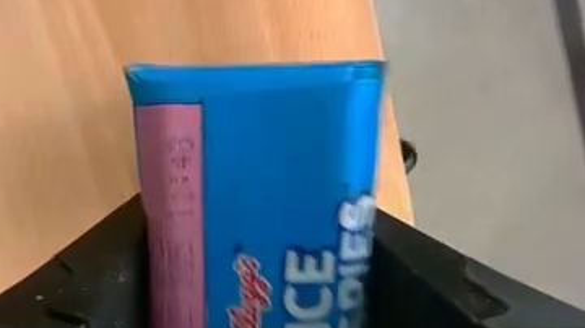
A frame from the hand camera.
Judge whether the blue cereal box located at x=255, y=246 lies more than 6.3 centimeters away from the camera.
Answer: yes
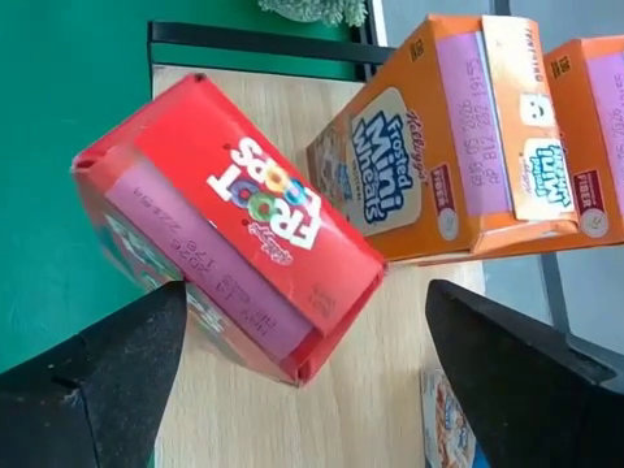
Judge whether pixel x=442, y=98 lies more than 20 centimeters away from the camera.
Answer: no
